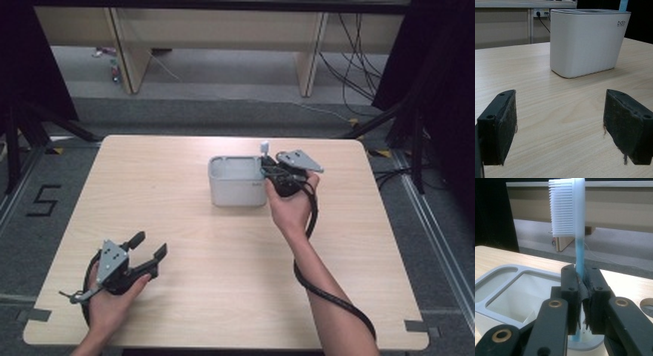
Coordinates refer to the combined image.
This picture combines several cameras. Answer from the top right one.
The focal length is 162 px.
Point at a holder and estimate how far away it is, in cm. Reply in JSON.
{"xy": [588, 38], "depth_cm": 27.1}
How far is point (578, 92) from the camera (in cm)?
26.0
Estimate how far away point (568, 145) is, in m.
0.165
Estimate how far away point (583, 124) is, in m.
0.193
